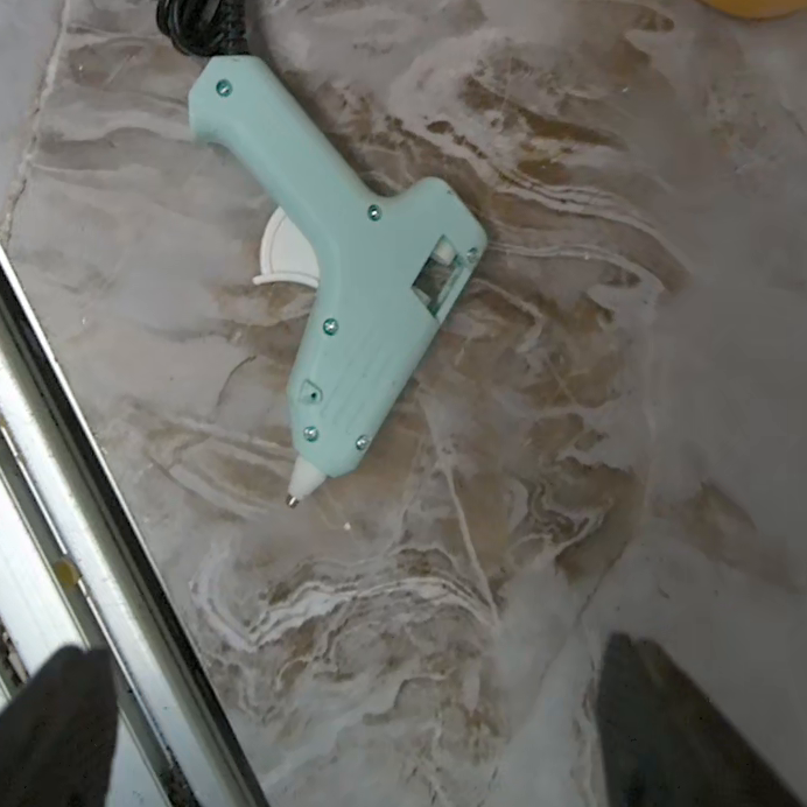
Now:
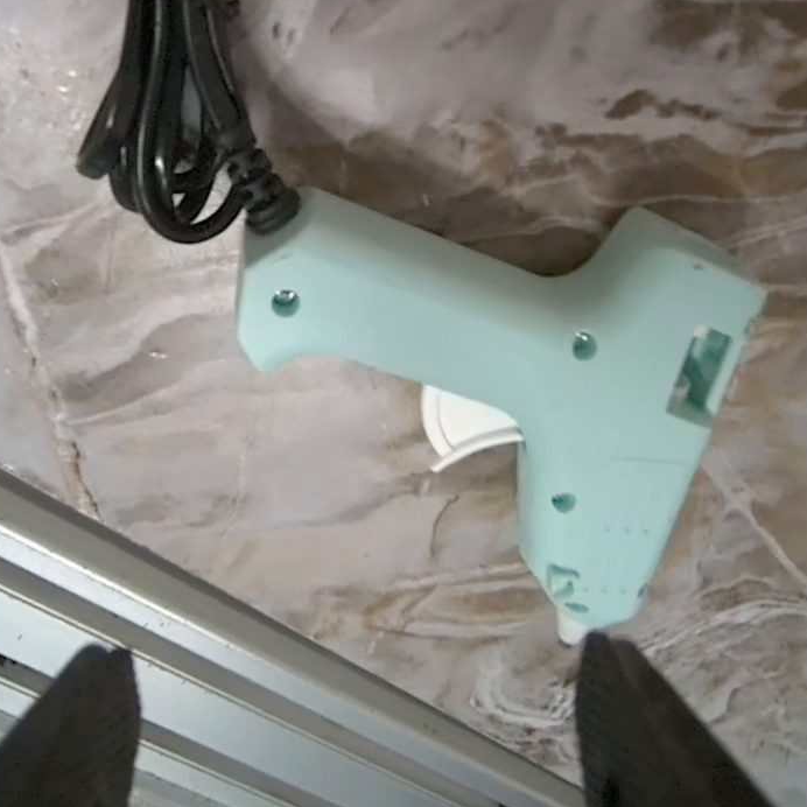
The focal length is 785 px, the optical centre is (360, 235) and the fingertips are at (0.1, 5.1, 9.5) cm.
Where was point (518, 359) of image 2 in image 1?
[336, 199]
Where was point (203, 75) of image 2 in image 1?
out of view
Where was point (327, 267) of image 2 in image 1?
[256, 76]
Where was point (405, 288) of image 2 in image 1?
[290, 118]
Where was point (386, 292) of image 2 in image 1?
[282, 111]
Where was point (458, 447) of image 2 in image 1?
[275, 273]
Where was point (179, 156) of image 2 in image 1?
[197, 17]
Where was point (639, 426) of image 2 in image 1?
[392, 291]
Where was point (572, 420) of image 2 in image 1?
[353, 262]
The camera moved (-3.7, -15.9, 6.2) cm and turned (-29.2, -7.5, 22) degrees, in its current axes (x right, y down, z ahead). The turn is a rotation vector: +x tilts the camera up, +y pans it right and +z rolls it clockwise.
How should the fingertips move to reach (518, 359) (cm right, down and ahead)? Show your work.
Same point in image 1: (336, 199)
Lens distortion: small
Corrected for the turn = (336, 199) rotated by (29.2, 7.5, -22) degrees = (343, -249)
Parallax in y = -249 - 359 = -608 px
Pixels from centre = -249 - 235 = -484 px
Depth = (focal length · move down - pixels from centre · move ahead) / parallax = (785 · (-15.9) - (-484) · 6.2) / (-608) = (-12481.5 - (-3000.8)) / (-608) = -9480.7 / (-608) = 15.6 cm
Right of the camera ≈ 3.1 cm
Down from the camera ≈ 2.3 cm
Offset = (right, down, depth) - fingertips = (3.1, 2.3, 15.6) - (0.1, 5.1, 9.5) = (3.0, -2.8, 6.1) cm
Between the fingers? no
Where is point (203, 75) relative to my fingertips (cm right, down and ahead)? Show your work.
Same point in image 1: out of view, so can't triangulate
Depth by eye ≈ 13.7 cm
Right of the camera ≈ -2.7 cm
Down from the camera ≈ -2.6 cm
Offset = (right, down, depth) - fingertips = (-2.7, -2.6, 13.7) - (0.1, 5.1, 9.5) = (-2.8, -7.7, 4.2) cm
Between the fingers? no
